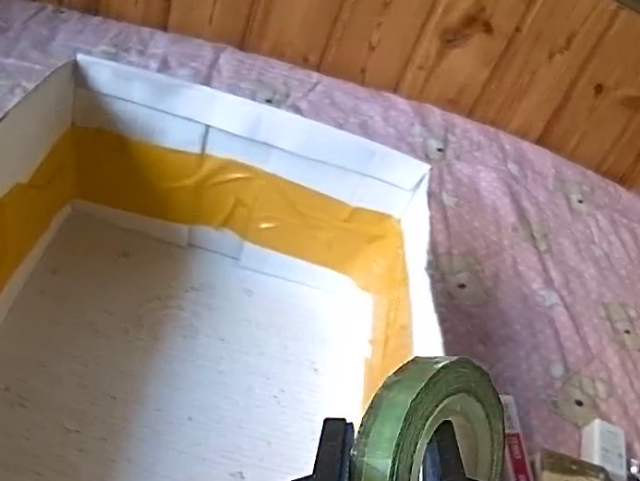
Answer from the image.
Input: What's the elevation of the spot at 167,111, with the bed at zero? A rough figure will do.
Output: 4 inches
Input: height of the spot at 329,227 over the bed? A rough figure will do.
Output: 2 inches
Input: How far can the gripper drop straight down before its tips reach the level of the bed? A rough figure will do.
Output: 7 inches
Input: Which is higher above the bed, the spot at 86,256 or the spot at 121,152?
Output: The spot at 121,152
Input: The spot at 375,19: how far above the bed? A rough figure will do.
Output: 3 inches
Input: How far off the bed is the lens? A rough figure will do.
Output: 11 inches
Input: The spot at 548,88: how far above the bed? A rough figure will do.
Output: 3 inches
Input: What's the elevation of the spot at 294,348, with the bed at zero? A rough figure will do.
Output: 0 inches
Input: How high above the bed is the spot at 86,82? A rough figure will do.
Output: 4 inches
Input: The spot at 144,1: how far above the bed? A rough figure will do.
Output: 1 inch
